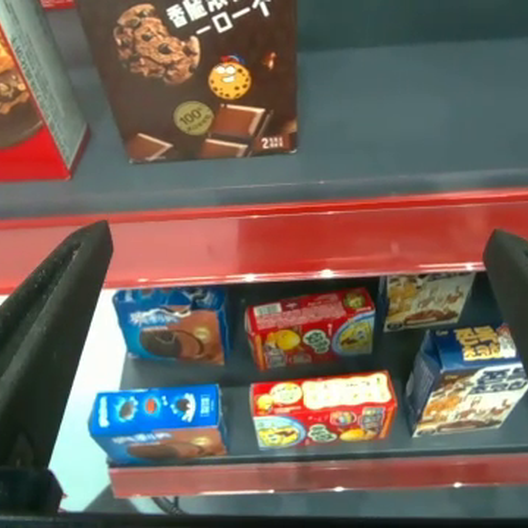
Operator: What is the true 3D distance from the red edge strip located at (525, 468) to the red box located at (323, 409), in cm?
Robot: approximately 23.2 centimeters
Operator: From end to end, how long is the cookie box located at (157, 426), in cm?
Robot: approximately 12.6 centimeters
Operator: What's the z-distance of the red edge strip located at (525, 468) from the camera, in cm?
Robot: approximately 49.7 centimeters
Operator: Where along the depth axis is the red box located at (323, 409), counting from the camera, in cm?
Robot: approximately 45.9 centimeters
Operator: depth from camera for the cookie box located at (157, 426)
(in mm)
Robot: approximately 451 millimeters
